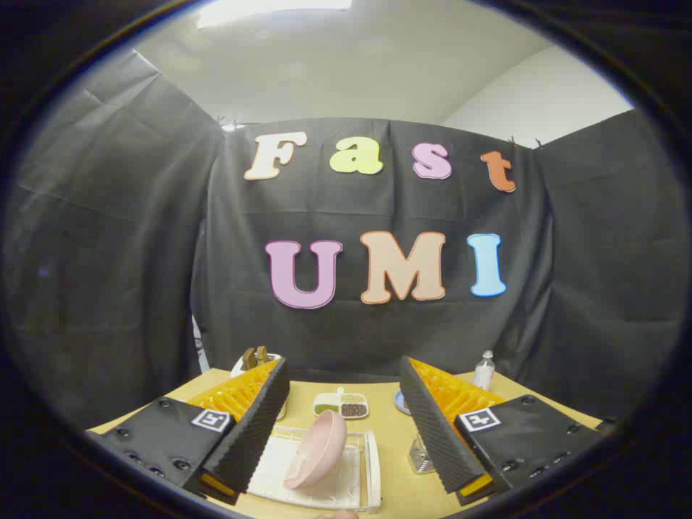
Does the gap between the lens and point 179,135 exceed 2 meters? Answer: no
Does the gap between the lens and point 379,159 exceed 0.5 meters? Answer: yes
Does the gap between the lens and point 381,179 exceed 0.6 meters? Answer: yes
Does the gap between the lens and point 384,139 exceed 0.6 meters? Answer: yes
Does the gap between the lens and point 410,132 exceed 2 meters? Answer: no
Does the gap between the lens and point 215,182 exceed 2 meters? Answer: no
